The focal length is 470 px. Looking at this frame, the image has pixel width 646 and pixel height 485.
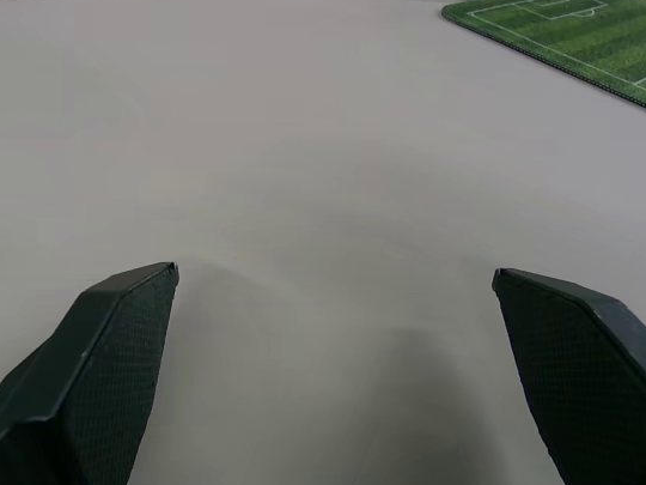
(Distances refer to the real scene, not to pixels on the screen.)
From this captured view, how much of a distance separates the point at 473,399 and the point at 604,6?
0.34 meters

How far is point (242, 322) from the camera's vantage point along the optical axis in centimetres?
10.9

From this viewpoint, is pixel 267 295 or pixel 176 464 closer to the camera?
pixel 176 464

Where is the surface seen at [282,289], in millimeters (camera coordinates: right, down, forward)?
(-10, 12, 117)

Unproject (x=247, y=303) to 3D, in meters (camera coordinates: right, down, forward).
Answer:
(-0.018, 0.015, 0.113)

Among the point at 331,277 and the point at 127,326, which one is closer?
the point at 127,326

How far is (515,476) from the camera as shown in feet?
0.29

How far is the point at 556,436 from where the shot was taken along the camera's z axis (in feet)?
0.25

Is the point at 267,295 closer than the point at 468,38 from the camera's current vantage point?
Yes

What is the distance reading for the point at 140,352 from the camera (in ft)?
0.25

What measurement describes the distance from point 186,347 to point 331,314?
35 mm

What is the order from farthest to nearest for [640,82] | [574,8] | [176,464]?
[574,8] > [640,82] > [176,464]

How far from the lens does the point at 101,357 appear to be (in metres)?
0.06

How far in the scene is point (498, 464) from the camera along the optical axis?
0.296ft

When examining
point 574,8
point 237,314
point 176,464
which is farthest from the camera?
point 574,8

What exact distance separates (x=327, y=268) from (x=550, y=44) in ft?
0.72

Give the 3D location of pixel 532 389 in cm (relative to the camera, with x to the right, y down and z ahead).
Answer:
(3.8, 2.7, 8.6)

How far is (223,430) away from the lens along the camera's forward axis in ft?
0.30

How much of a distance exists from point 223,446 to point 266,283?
0.04 metres

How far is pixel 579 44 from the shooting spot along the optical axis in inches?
10.67

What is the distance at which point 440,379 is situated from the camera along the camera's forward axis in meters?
0.10

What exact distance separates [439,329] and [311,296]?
1.25 inches

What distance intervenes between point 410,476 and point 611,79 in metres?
0.23
